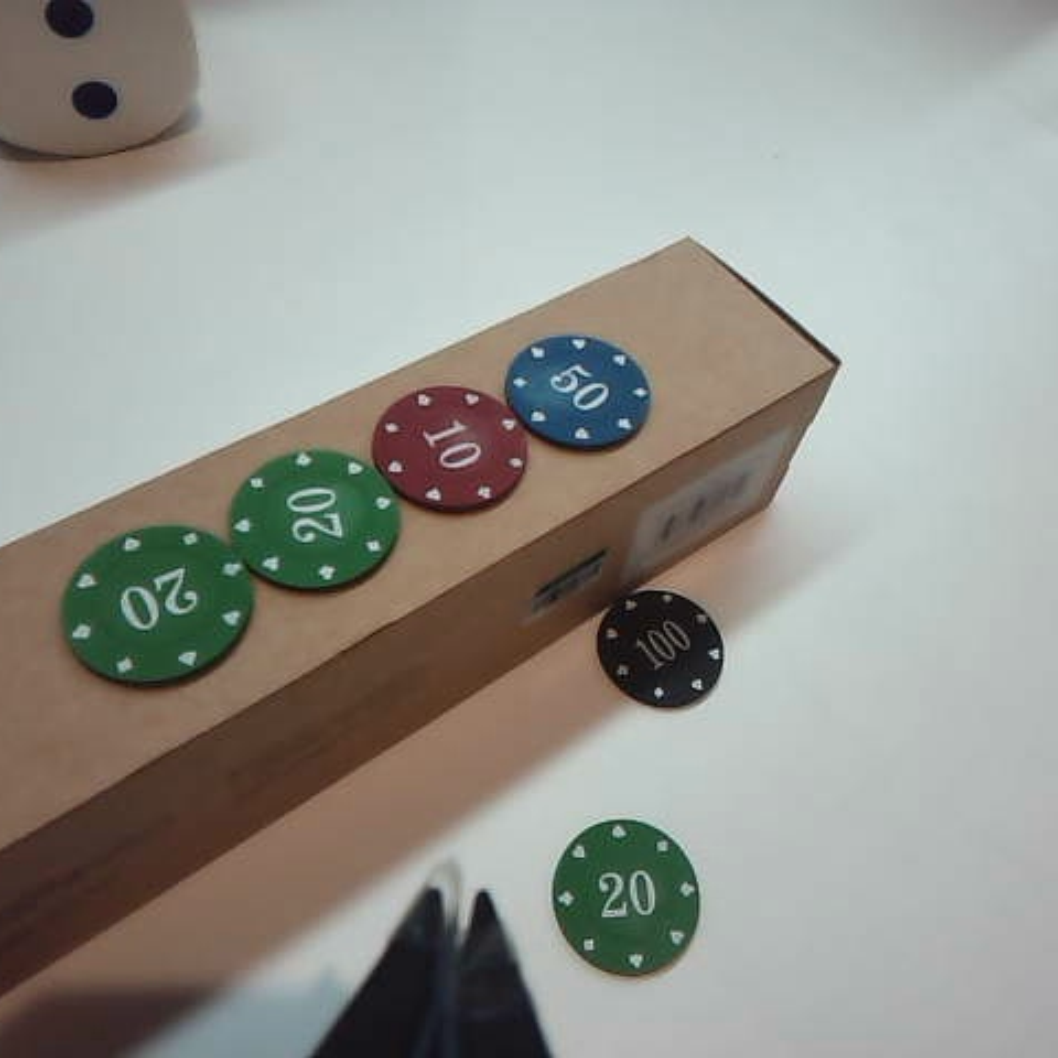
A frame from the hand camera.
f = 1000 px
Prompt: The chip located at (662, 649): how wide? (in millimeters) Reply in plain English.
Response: The span of the chip located at (662, 649) from edge to edge is 38 mm.

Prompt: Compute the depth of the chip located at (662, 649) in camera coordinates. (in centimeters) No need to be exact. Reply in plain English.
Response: The chip located at (662, 649) appears at a camera distance of 30 cm.

